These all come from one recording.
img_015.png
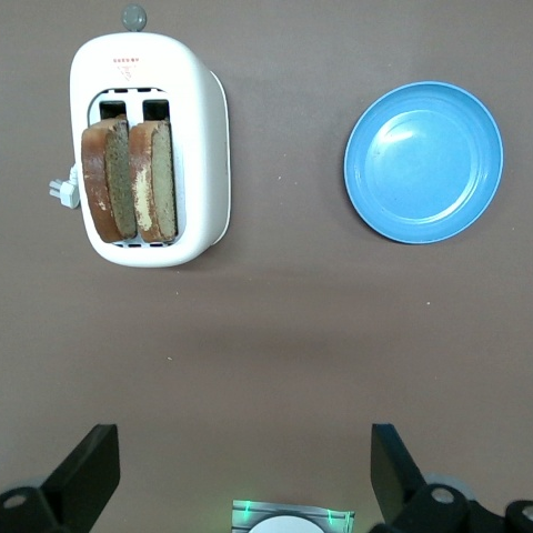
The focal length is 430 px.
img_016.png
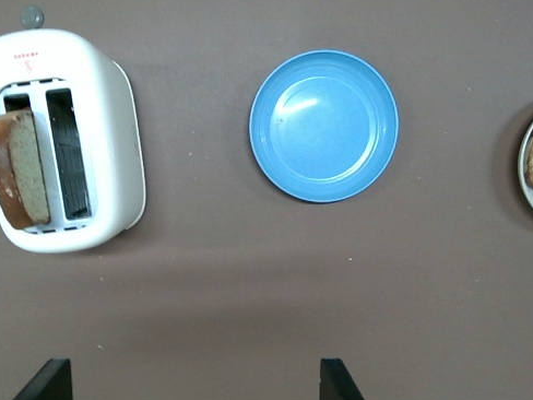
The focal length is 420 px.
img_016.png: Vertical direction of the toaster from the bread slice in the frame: up
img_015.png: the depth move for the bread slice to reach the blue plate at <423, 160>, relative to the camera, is farther
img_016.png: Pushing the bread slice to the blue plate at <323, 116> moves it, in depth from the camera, farther
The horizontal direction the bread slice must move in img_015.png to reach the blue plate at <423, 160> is right.
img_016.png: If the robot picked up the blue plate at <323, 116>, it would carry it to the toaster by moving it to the left in the frame.
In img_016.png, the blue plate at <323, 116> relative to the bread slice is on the right.
